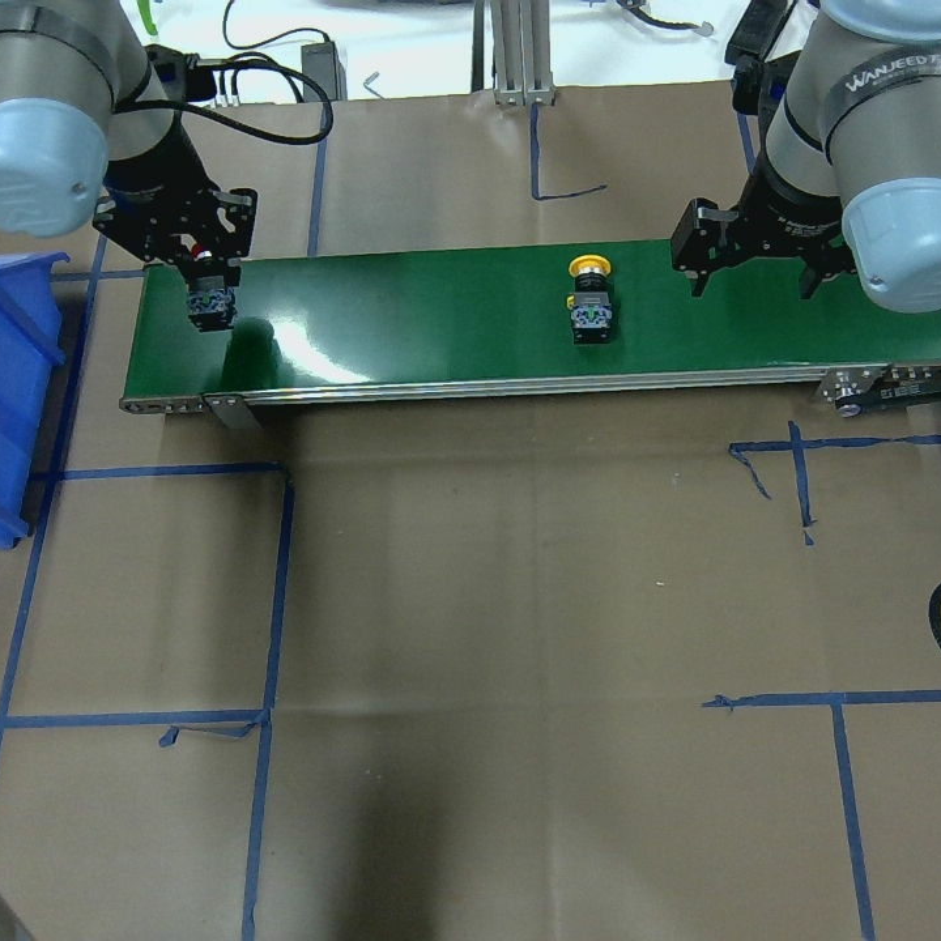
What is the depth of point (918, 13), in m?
0.454
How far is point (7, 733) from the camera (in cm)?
80.1
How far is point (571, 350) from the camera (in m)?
0.851
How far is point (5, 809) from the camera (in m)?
0.774
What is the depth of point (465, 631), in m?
0.816
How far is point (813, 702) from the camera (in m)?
0.775
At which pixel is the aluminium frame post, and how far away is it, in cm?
(522, 39), 98.6 cm
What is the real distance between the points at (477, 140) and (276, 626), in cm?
59.2
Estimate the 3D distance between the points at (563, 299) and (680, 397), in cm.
15.1
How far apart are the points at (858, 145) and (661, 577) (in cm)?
44.6
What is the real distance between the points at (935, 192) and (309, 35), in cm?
104.8
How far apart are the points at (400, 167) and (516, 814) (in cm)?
70.7
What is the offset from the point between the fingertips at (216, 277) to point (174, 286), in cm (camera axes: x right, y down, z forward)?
-6.5, -0.6, 7.1
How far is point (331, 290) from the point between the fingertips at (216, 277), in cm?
11.2
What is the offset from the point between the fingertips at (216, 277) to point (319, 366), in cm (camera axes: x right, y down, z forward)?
8.9, 7.8, 2.7
